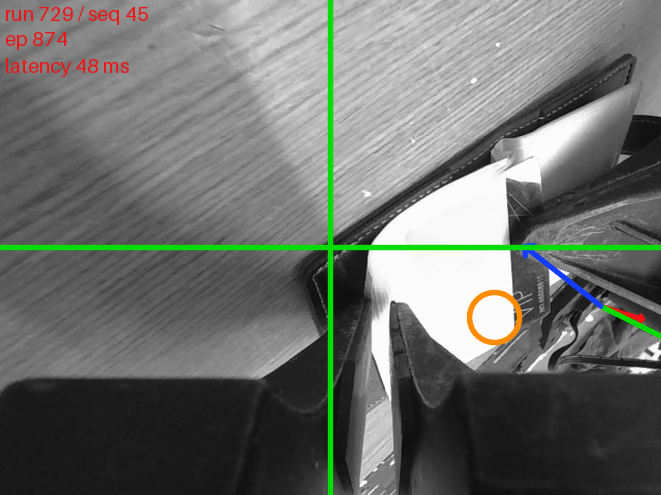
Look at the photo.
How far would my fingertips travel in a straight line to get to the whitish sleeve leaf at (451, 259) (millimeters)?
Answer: 34 millimetres.
